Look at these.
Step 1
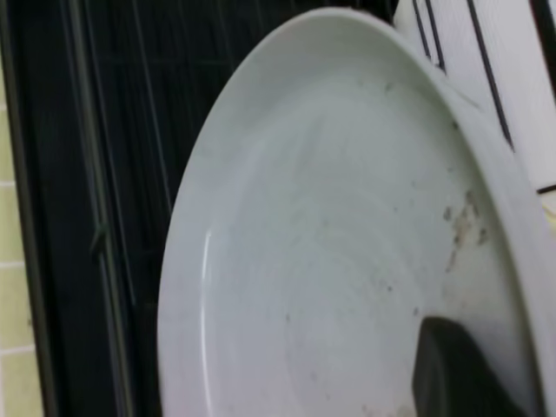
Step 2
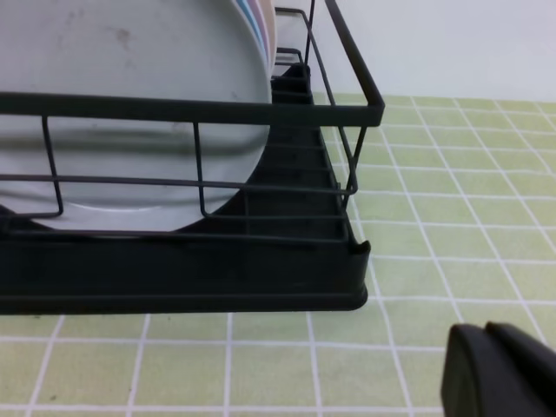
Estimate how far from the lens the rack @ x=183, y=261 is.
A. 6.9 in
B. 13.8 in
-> B.
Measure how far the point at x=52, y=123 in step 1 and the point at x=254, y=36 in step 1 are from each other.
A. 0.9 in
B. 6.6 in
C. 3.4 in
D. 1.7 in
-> B.
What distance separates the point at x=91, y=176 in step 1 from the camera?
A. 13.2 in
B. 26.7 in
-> A.
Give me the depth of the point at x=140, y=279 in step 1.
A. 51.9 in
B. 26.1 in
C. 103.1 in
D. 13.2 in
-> D.
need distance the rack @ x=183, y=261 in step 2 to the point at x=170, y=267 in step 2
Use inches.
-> 0.4 in.
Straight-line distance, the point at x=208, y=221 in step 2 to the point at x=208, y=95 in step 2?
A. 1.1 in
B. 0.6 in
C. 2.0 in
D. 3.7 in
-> D.
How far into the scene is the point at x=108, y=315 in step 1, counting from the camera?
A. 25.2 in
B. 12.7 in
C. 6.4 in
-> B.
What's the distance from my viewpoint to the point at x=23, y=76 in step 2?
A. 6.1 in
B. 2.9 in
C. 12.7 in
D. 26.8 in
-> C.
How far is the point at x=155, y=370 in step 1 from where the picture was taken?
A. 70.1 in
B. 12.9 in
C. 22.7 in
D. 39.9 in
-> B.
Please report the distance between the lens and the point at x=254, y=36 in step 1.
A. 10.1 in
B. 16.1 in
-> B.
